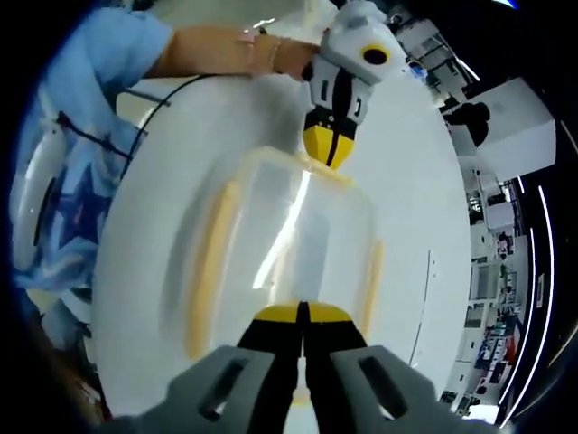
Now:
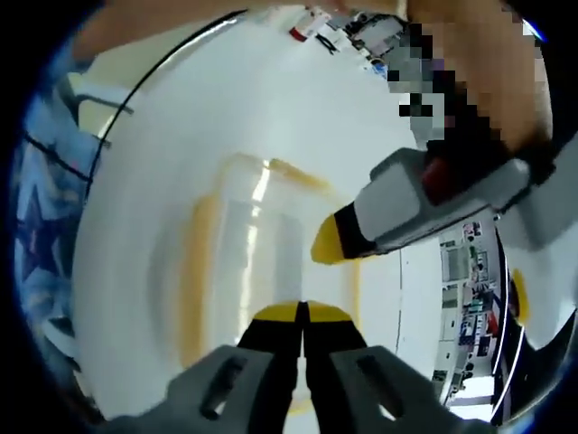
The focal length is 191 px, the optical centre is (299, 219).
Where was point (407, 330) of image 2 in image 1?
[424, 345]
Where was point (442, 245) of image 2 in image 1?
[473, 261]
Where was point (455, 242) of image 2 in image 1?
[487, 259]
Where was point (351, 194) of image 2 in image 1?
[382, 202]
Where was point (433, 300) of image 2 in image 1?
[456, 317]
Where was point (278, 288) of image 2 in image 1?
[294, 287]
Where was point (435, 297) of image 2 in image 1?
[458, 313]
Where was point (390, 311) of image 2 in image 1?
[410, 323]
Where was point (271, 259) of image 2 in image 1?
[290, 254]
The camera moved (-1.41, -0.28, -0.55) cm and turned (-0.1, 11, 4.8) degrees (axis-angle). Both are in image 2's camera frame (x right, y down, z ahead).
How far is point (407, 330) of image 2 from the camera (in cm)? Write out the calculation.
In image 1: (424, 345)
Lens distortion: too large to triangulate
Depth ≈ 37.7 cm
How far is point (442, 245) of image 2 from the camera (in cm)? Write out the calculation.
In image 1: (473, 261)
Lens distortion: too large to triangulate
Depth ≈ 179.8 cm
